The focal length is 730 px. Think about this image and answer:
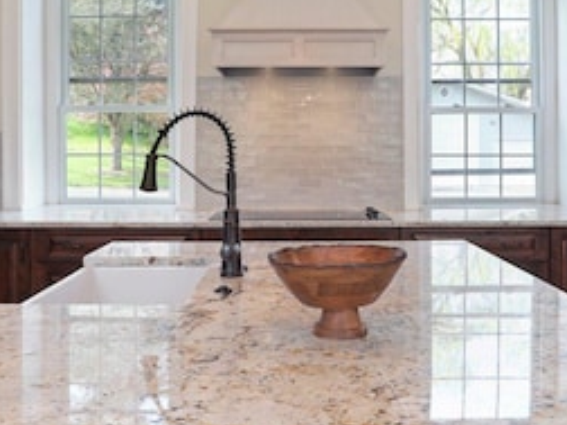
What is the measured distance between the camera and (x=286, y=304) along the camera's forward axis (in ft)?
4.99

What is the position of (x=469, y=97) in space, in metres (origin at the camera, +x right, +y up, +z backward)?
(1.18, 0.73, -4.56)

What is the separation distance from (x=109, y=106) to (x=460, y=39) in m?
2.25

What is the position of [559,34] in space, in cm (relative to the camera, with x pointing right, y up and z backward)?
(173, 112, -445)

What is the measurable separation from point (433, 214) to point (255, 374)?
296cm

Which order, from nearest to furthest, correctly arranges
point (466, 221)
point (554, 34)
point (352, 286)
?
point (352, 286) < point (466, 221) < point (554, 34)

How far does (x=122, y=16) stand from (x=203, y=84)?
2.77ft

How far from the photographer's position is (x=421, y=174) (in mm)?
4399

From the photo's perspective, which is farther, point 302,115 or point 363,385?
point 302,115

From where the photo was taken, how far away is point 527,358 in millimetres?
1104

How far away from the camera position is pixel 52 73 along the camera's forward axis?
14.9ft

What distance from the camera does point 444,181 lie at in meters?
4.61

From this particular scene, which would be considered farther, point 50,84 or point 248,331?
point 50,84

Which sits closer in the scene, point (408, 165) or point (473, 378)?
point (473, 378)

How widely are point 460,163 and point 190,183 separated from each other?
170 cm

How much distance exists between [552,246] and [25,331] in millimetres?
2907

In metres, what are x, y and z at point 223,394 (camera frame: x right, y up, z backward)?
(-0.08, -0.23, -0.97)

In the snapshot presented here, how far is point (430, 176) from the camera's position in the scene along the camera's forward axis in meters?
4.59

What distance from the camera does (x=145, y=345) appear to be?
1221mm

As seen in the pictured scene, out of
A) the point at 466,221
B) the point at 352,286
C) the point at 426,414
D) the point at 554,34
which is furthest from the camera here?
the point at 554,34

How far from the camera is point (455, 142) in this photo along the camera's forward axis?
458 centimetres

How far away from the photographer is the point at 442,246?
2367mm

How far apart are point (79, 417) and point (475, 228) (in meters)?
2.97
